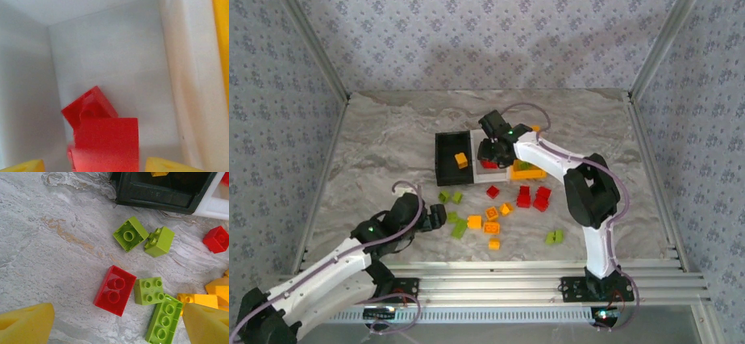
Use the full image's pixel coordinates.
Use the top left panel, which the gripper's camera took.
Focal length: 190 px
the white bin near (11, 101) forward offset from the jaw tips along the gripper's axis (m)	0.033
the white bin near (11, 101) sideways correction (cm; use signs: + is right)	-5.1
